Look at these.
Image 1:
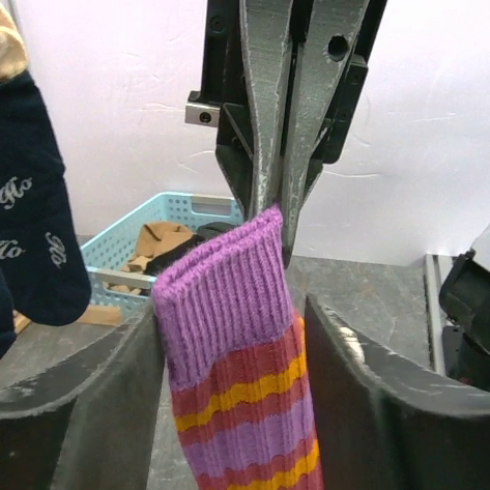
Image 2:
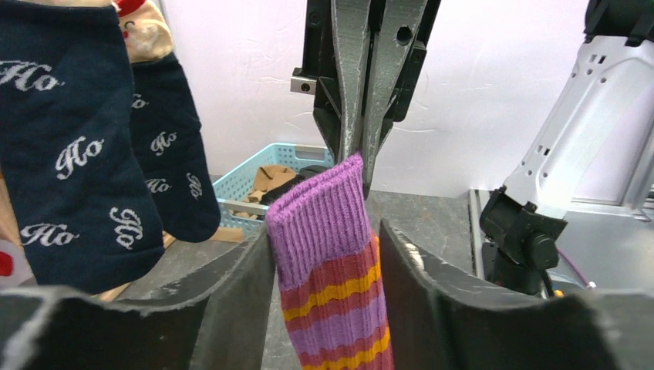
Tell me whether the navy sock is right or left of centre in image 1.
left
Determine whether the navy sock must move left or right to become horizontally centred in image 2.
right
